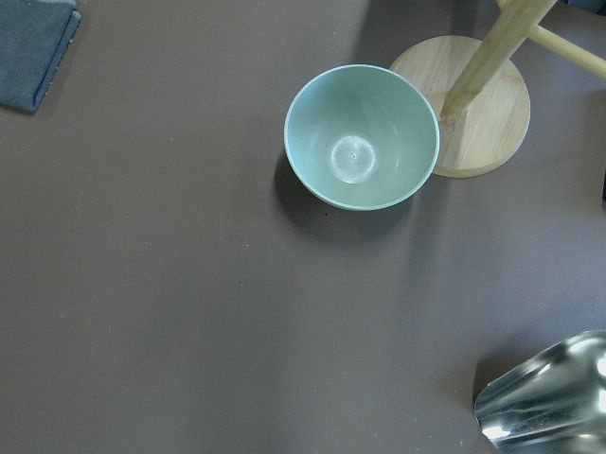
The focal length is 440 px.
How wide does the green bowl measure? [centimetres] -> 13.3 cm
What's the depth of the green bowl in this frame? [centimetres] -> 42.4 cm
